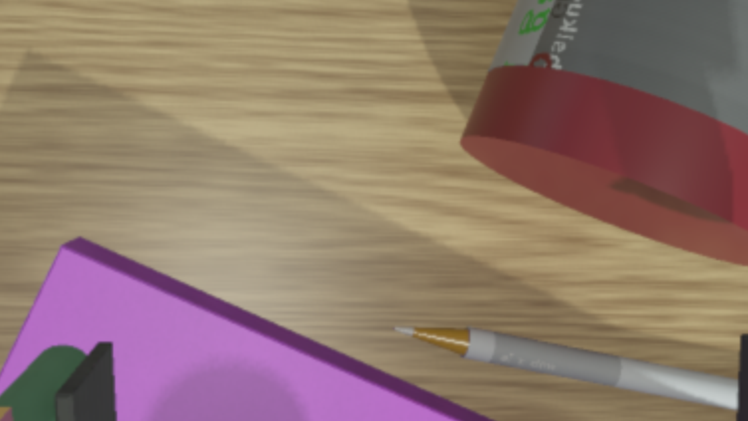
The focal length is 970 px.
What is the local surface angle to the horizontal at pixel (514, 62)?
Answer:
~77 degrees
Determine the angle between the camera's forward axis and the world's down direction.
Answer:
~11 degrees
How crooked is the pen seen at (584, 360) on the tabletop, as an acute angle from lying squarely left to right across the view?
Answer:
~12 degrees
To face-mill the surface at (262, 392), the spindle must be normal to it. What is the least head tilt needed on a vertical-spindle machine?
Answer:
~0 degrees
